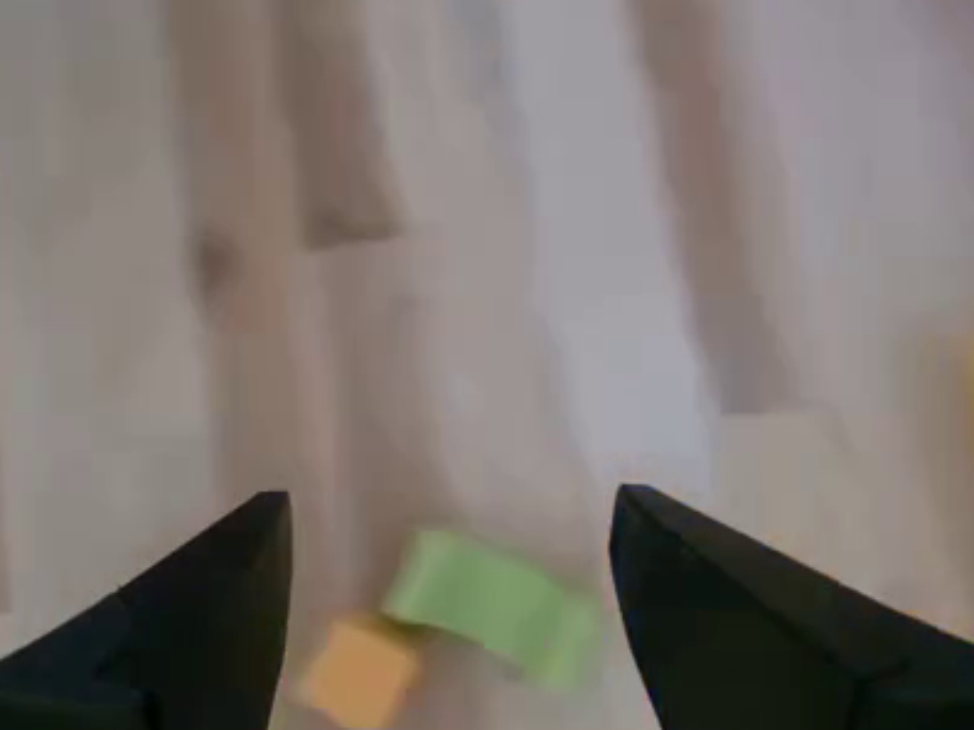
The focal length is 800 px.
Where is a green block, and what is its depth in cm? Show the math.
Position in the image: (473, 593)
Edges: (483, 645), (522, 561)
Size in the image = sqrt((522 - 483)^2 + (645 - 561)^2) = 93 px
True size: about 3.2 cm
Distance from the camera = focal length * true size / size in the image = 800 * 3.2 / 93 = 27.5 cm
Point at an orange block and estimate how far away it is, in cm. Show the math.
Position in the image: (362, 669)
Edges: (324, 651), (405, 697)
Size in the image = sqrt((405 - 324)^2 + (697 - 651)^2) = 93 px
True size: about 2.9 cm
Distance from the camera = focal length * true size / size in the image = 800 * 2.9 / 93 = 24.9 cm
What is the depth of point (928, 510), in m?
0.263
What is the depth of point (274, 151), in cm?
30.3
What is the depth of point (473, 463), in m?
0.283
